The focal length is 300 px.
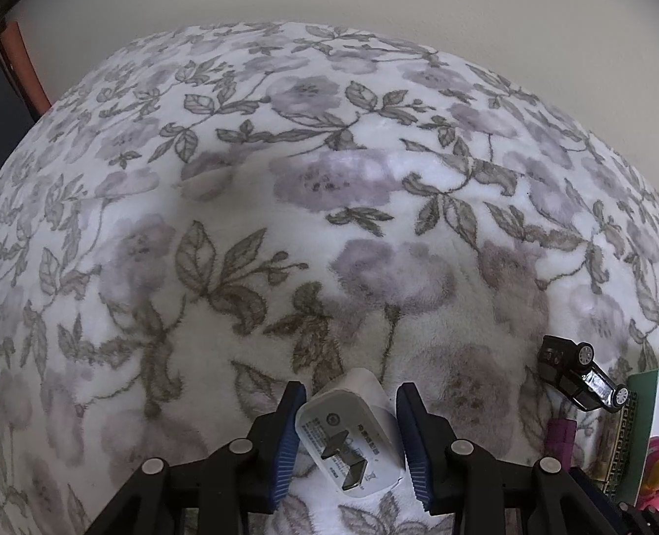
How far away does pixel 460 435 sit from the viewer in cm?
12.2

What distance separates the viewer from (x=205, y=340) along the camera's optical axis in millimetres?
142

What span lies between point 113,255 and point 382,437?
0.191 meters

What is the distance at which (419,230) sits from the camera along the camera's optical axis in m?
0.170

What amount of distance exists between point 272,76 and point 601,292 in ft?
1.108

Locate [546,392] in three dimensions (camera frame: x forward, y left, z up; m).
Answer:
(0.129, -0.124, -0.067)

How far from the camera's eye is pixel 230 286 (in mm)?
154

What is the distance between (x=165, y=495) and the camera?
5.1 centimetres

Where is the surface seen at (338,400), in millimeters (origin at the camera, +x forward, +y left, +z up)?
(91, -3, -43)

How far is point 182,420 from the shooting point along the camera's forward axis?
0.406ft

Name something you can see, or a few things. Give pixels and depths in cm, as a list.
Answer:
- blanket [293,186]: 17.9 cm
- white charger [347,436]: 8.8 cm

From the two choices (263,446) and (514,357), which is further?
(514,357)

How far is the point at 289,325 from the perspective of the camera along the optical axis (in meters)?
0.146

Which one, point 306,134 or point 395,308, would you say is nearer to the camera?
point 395,308

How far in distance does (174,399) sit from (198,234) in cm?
9.4

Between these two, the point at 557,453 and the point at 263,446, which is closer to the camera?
the point at 263,446

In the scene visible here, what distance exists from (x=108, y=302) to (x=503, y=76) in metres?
0.452

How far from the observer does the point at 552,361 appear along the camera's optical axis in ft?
0.392
